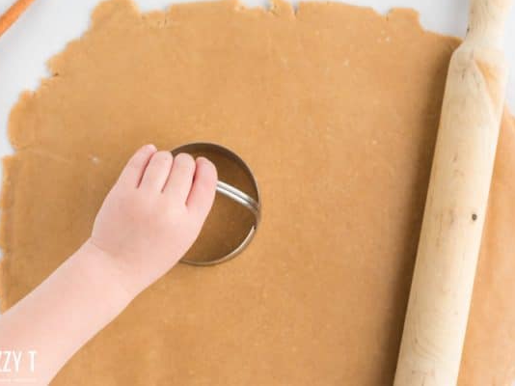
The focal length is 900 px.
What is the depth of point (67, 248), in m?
0.56
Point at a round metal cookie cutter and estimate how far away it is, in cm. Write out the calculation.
Location: (229, 194)
Edge pixels: (217, 144), (238, 254)
Size in the image = √((238 - 217)² + (254 - 144)²) = 112 px
Real size ≈ 6.7 cm
Depth = focal length · real size / size in the image = 900 · 6.7 / 112 = 53.8 cm
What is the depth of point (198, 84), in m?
0.56
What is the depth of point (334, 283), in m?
0.55
